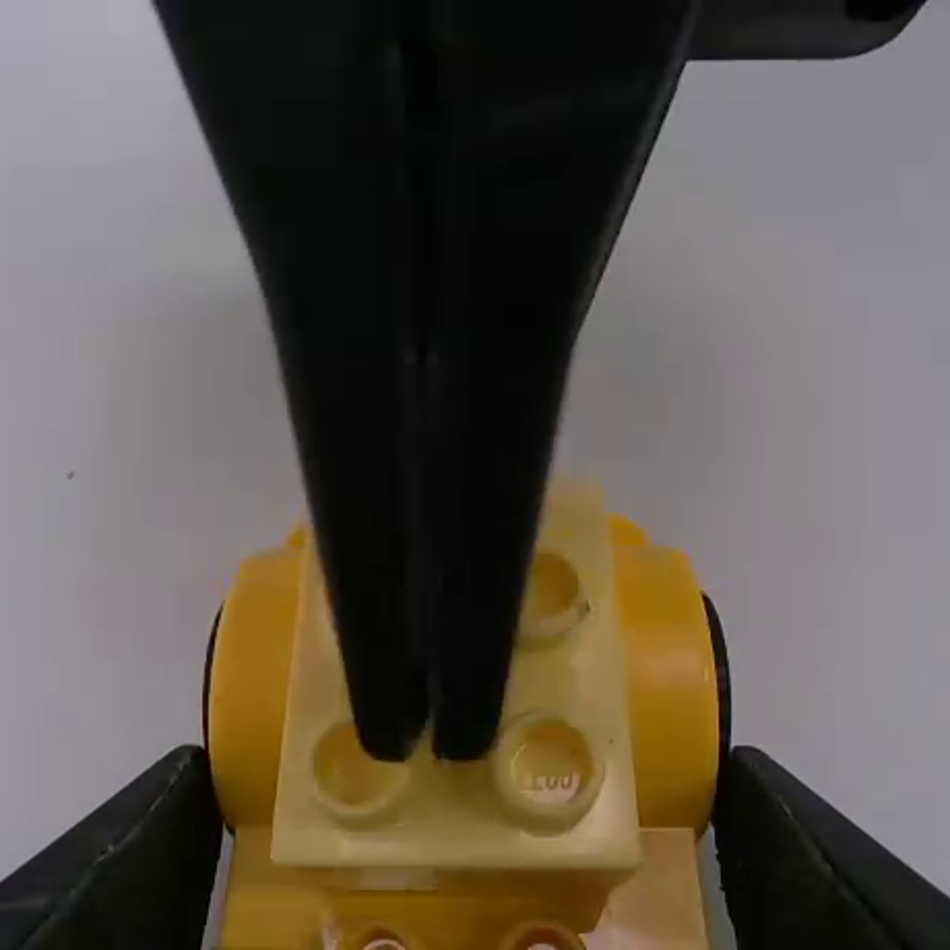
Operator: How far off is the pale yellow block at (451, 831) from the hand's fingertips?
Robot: 1 in.
